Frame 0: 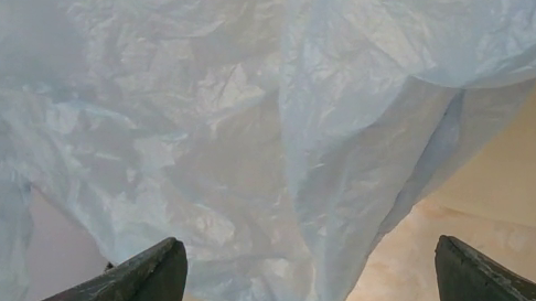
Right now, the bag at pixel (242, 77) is 0.093 m from the gripper tips.
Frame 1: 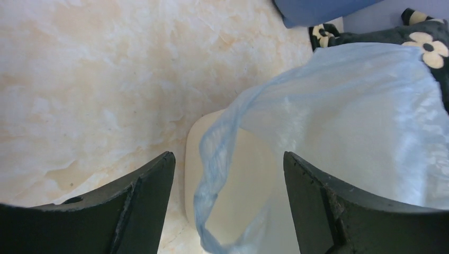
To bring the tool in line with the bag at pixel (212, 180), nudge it left.
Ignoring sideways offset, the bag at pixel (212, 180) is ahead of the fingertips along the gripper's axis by 0.018 m.
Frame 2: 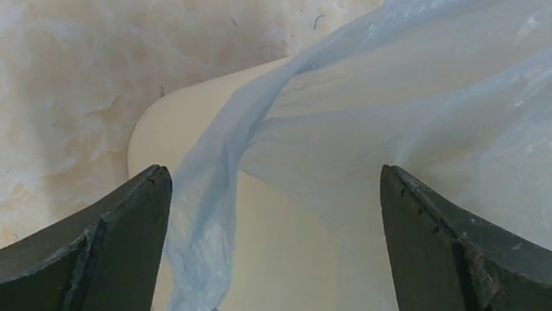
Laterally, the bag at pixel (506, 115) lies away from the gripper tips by 0.064 m right.
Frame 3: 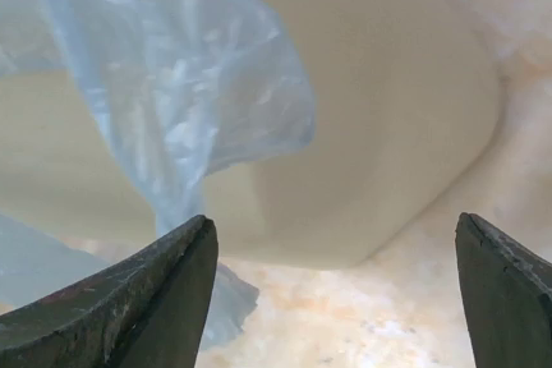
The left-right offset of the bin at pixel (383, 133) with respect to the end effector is 0.020 m right.
